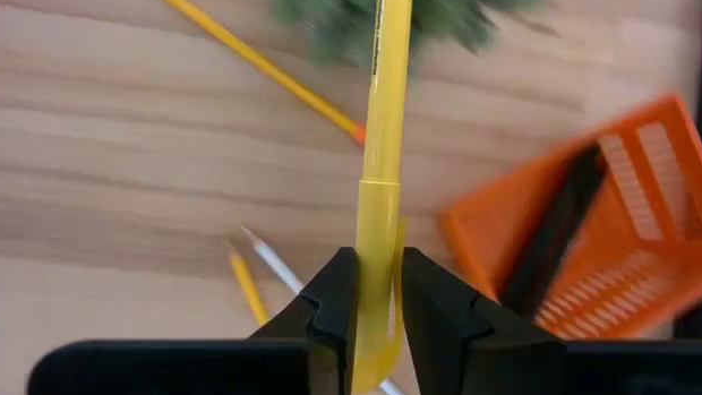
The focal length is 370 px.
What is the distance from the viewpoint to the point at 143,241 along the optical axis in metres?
0.218

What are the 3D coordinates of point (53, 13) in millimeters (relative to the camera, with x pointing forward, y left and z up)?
(211, 173, 107)

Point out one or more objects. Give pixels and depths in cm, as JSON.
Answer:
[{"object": "yellow pen", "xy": [382, 187], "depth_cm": 9.7}, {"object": "bin", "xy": [605, 238], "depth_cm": 26.0}]

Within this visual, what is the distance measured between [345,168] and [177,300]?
13.1 cm

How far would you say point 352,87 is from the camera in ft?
0.776

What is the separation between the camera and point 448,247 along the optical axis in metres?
0.246

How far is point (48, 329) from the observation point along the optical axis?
0.210 m

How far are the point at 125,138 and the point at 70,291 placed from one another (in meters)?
0.095

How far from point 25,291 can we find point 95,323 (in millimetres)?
42

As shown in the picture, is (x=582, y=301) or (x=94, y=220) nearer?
(x=94, y=220)

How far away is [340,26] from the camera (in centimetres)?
14.9

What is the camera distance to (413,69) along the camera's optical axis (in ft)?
0.797

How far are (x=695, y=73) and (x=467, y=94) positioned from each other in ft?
0.597

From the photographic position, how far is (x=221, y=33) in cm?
22.1

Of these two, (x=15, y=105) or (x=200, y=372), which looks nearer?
(x=200, y=372)

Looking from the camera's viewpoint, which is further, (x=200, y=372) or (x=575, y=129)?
(x=575, y=129)

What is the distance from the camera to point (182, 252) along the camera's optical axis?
0.221 m

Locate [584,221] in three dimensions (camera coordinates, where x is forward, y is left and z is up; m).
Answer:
(0.244, -0.155, -0.016)
